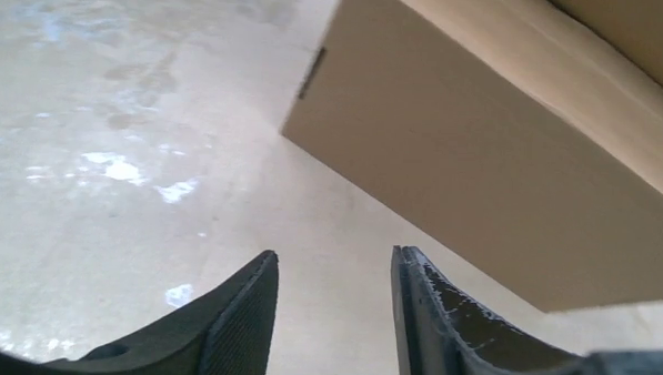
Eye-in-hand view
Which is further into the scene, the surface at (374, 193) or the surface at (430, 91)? the surface at (374, 193)
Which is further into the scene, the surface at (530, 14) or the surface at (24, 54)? the surface at (24, 54)
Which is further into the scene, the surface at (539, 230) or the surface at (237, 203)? the surface at (237, 203)
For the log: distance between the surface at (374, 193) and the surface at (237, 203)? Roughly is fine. about 10 cm
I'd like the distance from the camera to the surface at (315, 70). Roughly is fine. about 27 cm
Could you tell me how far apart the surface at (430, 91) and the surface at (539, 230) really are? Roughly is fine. about 12 cm
